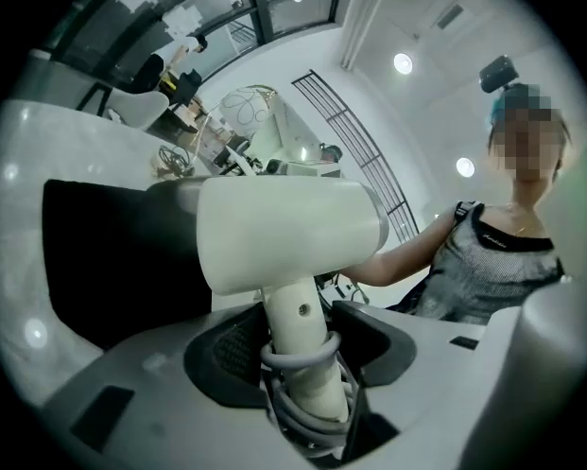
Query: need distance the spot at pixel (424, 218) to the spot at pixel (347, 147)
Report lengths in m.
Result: 3.30
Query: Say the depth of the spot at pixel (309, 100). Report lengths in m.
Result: 2.86
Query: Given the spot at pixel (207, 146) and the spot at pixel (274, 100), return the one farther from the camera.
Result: spot at pixel (274, 100)
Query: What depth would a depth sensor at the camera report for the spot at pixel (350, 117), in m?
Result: 2.96
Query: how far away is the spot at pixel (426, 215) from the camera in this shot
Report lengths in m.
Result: 3.49
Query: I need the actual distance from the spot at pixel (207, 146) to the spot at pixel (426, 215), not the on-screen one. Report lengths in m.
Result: 6.35
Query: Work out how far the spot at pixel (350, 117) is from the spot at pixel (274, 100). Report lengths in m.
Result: 2.18
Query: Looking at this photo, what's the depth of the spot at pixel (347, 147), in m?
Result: 3.14
